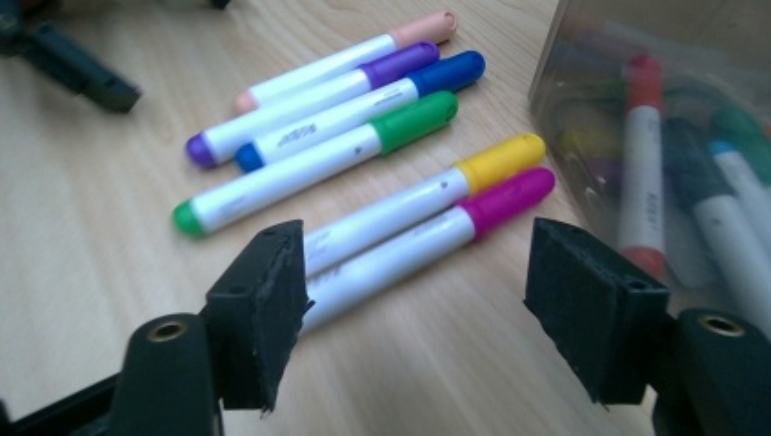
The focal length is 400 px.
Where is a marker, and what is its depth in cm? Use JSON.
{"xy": [213, 146], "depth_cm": 16.5}
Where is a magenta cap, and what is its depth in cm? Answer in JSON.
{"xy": [502, 202], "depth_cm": 16.0}
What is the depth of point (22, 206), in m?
0.160
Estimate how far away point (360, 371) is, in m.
0.136
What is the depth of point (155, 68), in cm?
20.7
